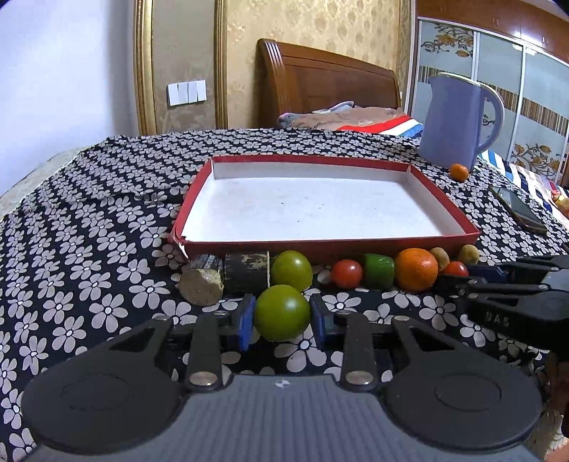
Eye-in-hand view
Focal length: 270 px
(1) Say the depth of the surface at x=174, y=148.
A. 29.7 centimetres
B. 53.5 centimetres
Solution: B
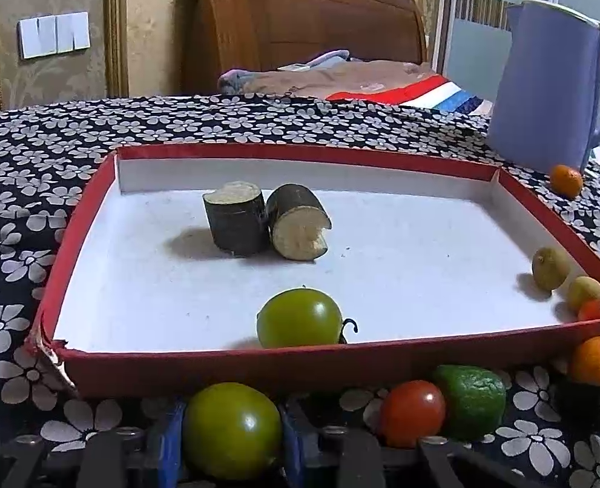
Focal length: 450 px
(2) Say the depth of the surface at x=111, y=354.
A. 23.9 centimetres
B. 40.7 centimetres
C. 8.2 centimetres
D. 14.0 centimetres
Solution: D
